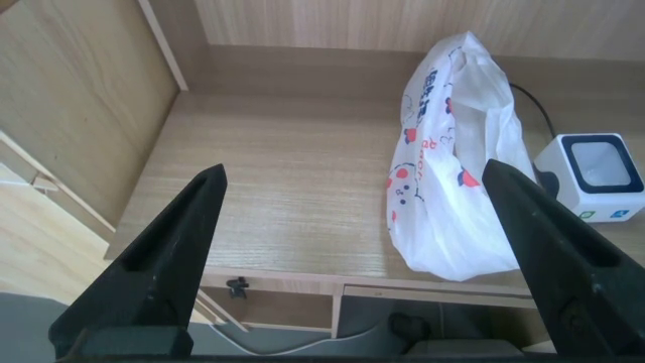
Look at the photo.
Q: how far away is the point at (x=421, y=332) from the camera in this shot
Measure in inches. Round it.
A: Around 39 in
Q: Camera-to-point at (x=110, y=171) range? Measure in inches. Round it.
A: Around 18 in
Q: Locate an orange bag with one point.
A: I don't see the orange bag anywhere in the frame.
